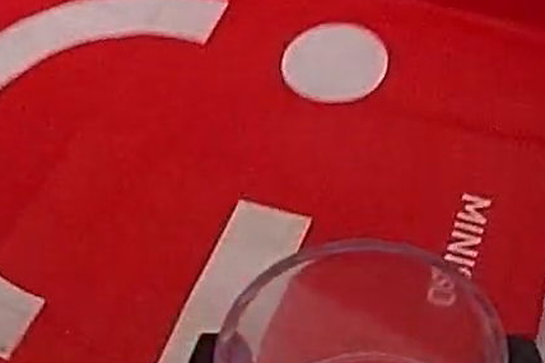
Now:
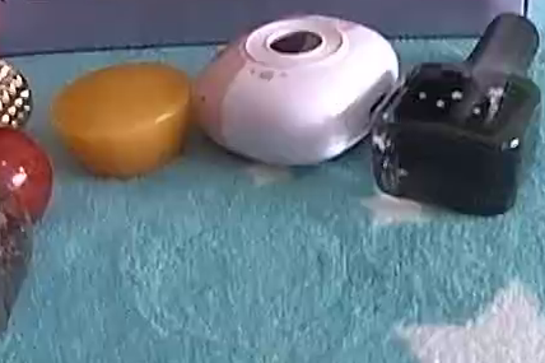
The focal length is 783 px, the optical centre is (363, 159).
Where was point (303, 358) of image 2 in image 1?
out of view
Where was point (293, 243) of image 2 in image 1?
out of view
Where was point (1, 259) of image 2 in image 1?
out of view
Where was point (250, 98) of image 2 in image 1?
out of view
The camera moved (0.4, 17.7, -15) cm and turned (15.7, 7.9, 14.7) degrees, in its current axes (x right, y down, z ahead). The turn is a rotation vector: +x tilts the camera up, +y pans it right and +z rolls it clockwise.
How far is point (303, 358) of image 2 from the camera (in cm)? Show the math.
Same point in image 1: out of view, so can't triangulate
Depth by eye ≈ 13.9 cm
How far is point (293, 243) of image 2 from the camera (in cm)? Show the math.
Same point in image 1: out of view, so can't triangulate
Depth by eye ≈ 16.6 cm
